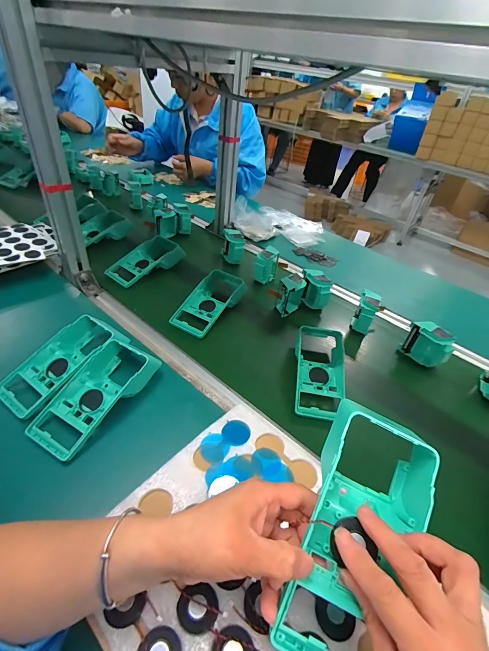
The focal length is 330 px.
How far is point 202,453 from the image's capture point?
38.4cm

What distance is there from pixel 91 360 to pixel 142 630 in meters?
0.35

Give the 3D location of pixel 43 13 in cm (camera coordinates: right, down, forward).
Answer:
(-29.0, -45.1, 46.9)

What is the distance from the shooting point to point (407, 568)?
0.685ft

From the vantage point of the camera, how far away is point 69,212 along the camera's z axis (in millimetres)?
639

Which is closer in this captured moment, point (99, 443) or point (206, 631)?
point (206, 631)

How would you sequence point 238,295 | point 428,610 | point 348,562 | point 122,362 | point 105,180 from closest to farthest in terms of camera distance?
point 428,610 < point 348,562 < point 122,362 < point 238,295 < point 105,180

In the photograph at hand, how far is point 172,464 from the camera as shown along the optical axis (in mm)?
370

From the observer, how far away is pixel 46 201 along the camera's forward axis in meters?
0.62

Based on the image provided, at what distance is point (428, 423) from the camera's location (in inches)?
25.03

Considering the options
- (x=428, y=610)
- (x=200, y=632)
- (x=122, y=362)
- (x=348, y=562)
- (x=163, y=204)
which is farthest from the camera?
(x=163, y=204)

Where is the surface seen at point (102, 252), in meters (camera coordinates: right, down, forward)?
(-0.391, -0.200, 0.895)

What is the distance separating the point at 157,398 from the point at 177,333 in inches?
6.55

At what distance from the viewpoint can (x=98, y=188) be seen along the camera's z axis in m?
1.24

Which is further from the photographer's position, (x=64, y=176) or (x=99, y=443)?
(x=64, y=176)

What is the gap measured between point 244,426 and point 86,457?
0.724 ft

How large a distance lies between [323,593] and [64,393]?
418 millimetres

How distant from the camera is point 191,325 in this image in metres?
0.66

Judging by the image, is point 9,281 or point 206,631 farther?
point 9,281

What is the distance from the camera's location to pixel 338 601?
23.1 cm

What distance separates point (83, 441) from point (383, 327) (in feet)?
2.14

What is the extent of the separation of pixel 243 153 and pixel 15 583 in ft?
4.79

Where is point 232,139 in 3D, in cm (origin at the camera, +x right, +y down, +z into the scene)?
(-3.1, -48.4, 84.4)
